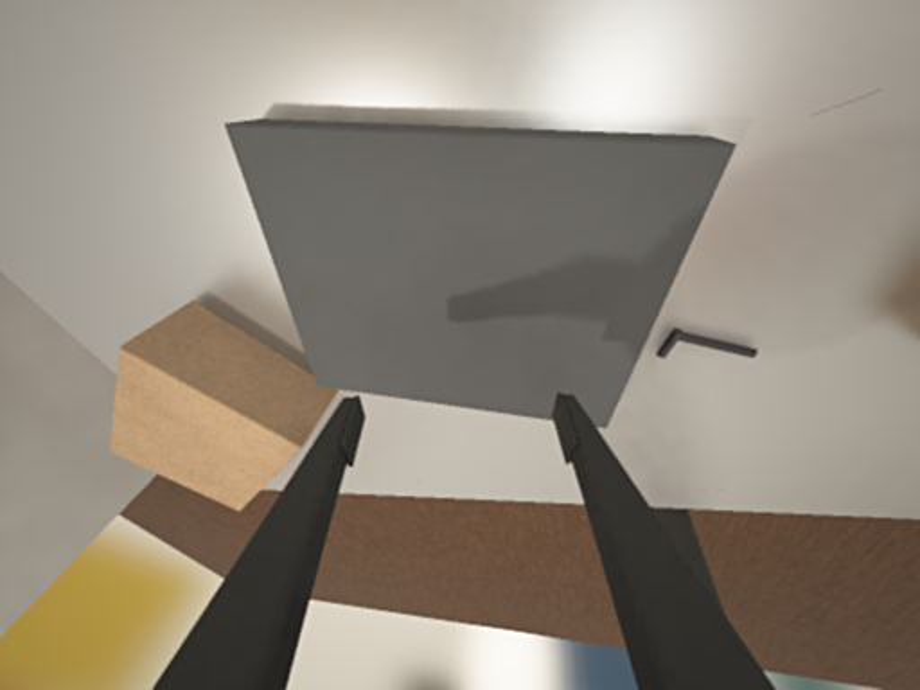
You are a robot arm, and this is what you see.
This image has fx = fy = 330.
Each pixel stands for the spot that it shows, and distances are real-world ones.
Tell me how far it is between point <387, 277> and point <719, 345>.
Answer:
0.17m
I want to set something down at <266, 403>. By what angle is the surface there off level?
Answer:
90 degrees
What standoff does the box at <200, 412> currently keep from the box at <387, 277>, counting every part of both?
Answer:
0.02m
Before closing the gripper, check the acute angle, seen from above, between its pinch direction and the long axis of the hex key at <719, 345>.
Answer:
10 degrees
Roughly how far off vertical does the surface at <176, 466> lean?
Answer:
90 degrees
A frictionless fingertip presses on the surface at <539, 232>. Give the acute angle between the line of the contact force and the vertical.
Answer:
0 degrees
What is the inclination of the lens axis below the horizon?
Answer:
51 degrees
